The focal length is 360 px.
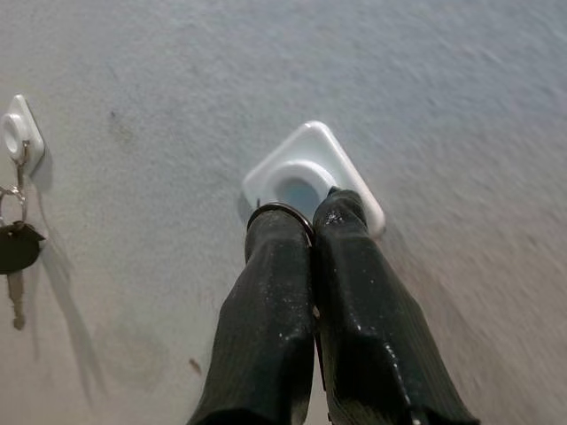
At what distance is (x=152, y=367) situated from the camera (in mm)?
201

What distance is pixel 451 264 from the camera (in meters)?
0.099

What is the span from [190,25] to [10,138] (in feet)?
0.559

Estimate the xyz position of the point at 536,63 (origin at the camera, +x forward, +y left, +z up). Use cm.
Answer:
(7.8, -5.7, 3.2)

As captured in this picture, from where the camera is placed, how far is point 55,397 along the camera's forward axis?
295mm

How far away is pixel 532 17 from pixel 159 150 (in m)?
0.139

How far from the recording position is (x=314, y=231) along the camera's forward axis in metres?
0.106

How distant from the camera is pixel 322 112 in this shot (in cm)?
11.1

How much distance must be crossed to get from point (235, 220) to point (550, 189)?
10.2 cm

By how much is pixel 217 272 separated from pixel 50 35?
162mm

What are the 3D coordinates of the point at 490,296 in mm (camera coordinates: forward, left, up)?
(96, -57, -25)

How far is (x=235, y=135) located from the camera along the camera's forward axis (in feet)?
0.437

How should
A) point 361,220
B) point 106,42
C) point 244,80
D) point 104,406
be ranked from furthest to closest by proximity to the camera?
point 104,406
point 106,42
point 244,80
point 361,220

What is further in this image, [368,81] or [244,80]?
[244,80]

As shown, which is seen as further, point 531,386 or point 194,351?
point 194,351

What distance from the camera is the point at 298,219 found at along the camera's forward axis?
4.34 inches

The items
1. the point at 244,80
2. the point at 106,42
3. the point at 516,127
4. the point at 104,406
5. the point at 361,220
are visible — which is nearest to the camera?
the point at 516,127

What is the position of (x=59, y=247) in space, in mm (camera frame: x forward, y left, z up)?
(235, 149, -28)

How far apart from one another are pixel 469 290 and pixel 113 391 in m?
0.236

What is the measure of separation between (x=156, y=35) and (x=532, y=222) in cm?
14.9

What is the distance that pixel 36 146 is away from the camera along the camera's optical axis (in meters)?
0.218

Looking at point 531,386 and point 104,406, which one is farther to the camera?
point 104,406

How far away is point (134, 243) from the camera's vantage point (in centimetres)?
18.7
